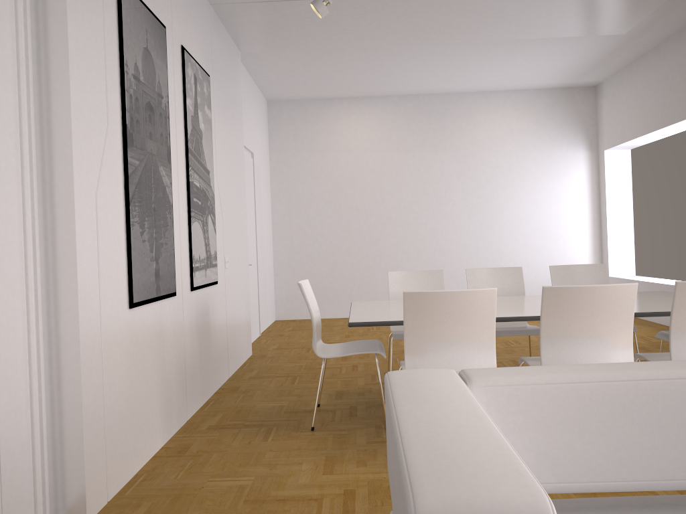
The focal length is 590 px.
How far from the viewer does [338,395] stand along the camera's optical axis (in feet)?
15.1

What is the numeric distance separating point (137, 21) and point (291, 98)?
6.04m

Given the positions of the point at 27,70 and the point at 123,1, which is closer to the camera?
the point at 27,70

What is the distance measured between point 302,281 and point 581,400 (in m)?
2.91

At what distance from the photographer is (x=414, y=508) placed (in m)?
0.75

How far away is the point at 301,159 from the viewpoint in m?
9.46

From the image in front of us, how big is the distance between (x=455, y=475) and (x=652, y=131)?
7959mm

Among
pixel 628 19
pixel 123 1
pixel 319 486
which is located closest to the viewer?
pixel 319 486

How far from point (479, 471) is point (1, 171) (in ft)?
7.35

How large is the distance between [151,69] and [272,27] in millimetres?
2500

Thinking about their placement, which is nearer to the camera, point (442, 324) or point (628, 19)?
point (442, 324)

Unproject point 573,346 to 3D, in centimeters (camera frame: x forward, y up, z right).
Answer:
(304, -52, 118)

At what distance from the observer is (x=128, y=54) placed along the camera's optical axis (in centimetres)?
324

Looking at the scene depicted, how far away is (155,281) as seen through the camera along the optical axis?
3508 millimetres

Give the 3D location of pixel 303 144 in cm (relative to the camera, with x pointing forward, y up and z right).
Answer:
(945, 160, -63)

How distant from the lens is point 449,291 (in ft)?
9.71

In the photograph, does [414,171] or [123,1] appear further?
[414,171]

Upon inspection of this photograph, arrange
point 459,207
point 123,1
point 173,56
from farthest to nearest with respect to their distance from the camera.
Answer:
point 459,207, point 173,56, point 123,1

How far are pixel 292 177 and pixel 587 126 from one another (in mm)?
4707

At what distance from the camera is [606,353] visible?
303 cm

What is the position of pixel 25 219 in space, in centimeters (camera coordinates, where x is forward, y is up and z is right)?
(247, 10, -132)

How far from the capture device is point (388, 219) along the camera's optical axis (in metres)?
9.42

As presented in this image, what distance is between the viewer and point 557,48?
290 inches
